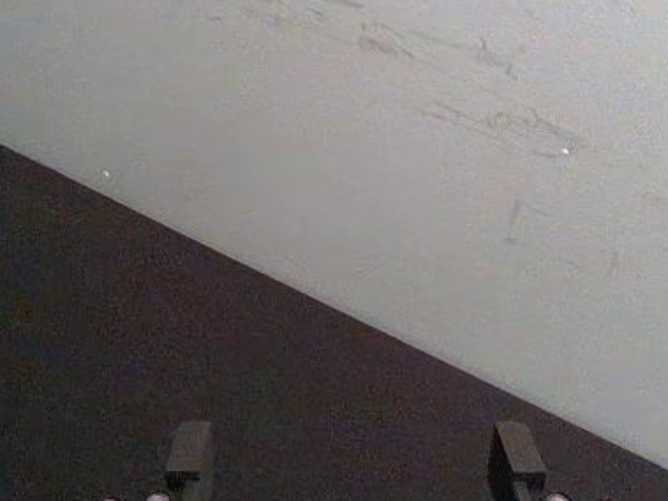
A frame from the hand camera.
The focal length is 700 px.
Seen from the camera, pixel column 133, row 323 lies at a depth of 36.8 cm.
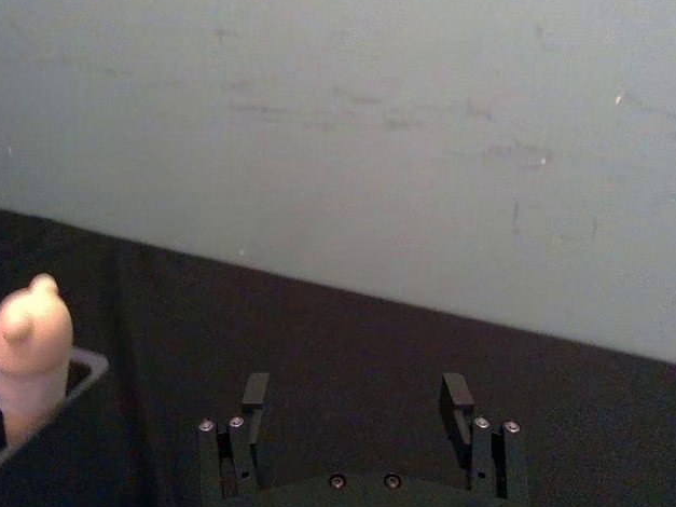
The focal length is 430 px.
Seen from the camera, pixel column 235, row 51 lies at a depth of 36.0 cm.
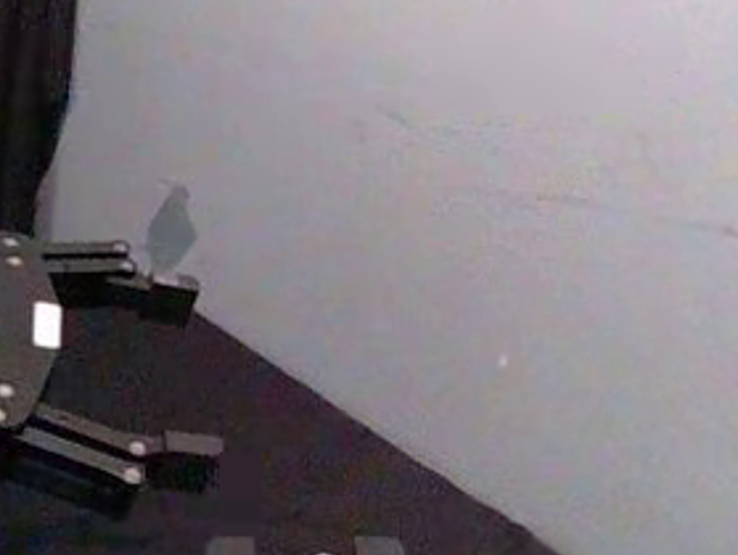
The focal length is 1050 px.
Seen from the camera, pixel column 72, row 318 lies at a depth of 70.8 cm.
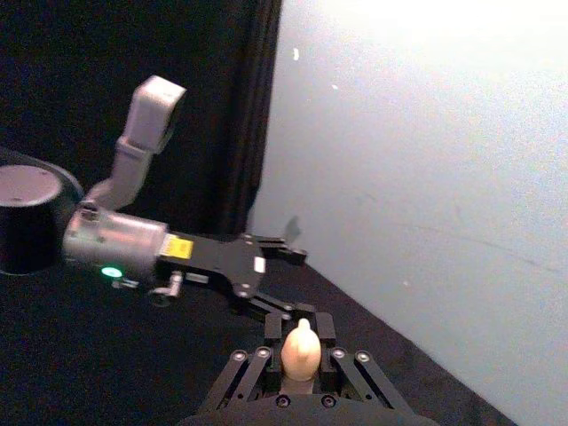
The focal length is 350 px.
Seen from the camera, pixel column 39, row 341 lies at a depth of 37.1 cm.
